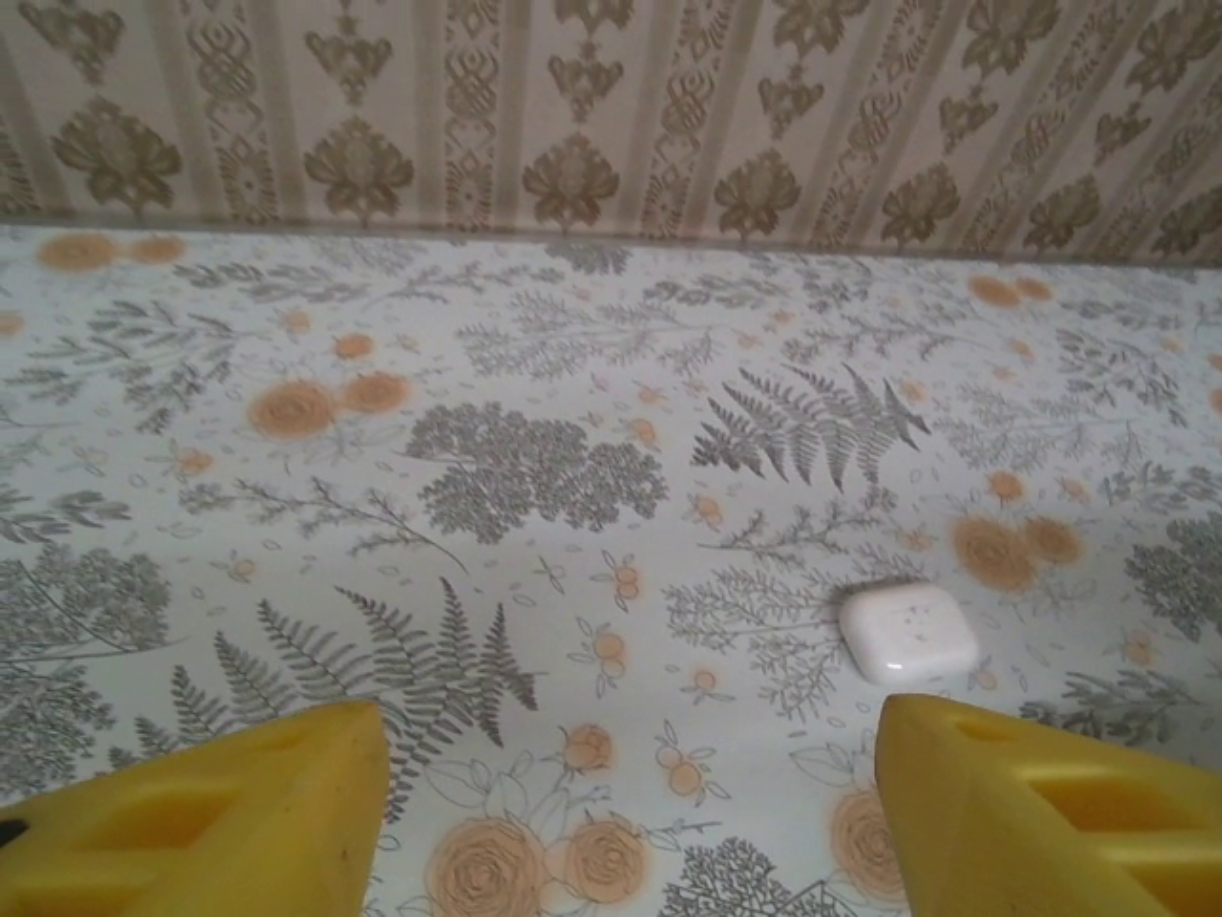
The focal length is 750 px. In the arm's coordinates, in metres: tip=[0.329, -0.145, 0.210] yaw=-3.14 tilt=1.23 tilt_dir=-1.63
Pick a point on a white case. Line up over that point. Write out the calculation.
White case: pixel (911, 631)
Spot straight below the gripper: below the picture
Error right in the picture ≈ 0.156 m
Error up in the picture ≈ 0.130 m
Picture right, in the arm's axes = (cos(yaw), sin(yaw)) = (cos(-3.14), sin(-3.14)) = (-1.000, -0.002)
Picture up, in the arm's axes = (-sin(yaw), cos(yaw)) = (0.002, -1.000)
Move = error right * picture right + error up * picture up = 0.156 * (-1.000, -0.002) + 0.130 * (0.002, -1.000) = (-0.156, -0.130) m
Target = tip + move = (0.329, -0.145) + (-0.156, -0.130) = (0.173, -0.275) m
Distance to move = sqrt((-0.156)^2 + (-0.130)^2) = 0.203 m
Lined up before the move (within 0.02 m)? 0.203 >= 0.02, so no
